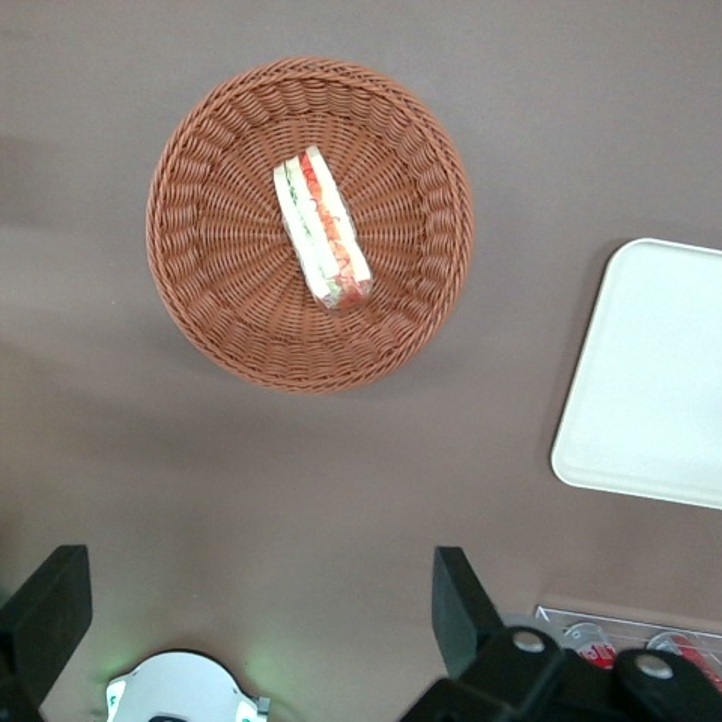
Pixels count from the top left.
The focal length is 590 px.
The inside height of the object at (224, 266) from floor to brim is 0.047 m.
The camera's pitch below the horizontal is 75 degrees.
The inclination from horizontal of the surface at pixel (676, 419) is 1 degree.
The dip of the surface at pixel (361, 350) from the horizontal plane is 49 degrees.
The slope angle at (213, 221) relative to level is 2 degrees.
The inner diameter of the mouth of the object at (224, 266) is 0.274 m.
